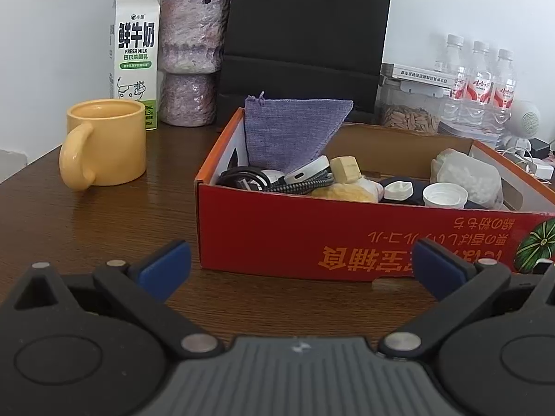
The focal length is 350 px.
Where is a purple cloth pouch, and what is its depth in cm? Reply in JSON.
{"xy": [290, 134], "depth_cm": 39.8}
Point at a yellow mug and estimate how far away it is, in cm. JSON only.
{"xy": [104, 143], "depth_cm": 31.7}
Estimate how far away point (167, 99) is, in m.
0.562
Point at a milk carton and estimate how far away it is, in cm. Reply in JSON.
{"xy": [135, 55], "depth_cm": 47.4}
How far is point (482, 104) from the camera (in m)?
0.621
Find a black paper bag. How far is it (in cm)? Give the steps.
Position in the image: (309, 27)
Endpoints: (225, 28), (383, 51)
Span in the image = sqrt((383 - 225)^2 + (51 - 28)^2) = 160 px
Physical span ≈ 25.3 cm
Depth = focal length * physical span / span in the image = 350 * 25.3 / 160 = 55.3 cm
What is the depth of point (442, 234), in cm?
23.5
